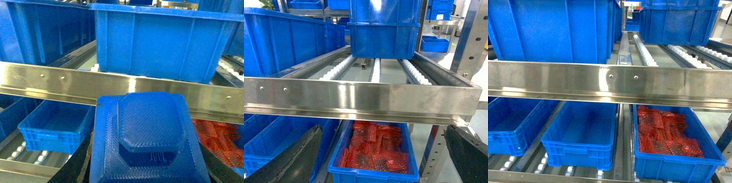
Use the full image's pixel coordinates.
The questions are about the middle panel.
(1) how far between the stacked blue crate located at (385,38) and the surface at (356,45)
Reply in plain English.
Solution: The stacked blue crate located at (385,38) and the surface at (356,45) are 5.9 inches apart.
(2) Using depth, how far is the like crate located at (373,173) from the surface at (322,53)? Reply in plain English.
Solution: The 3D distance between the like crate located at (373,173) and the surface at (322,53) comes to 23.9 inches.
(3) Depth reading at the stacked blue crate located at (385,38)? Reply in plain English.
Solution: Along the camera's viewing axis, the stacked blue crate located at (385,38) is 29.9 inches out.
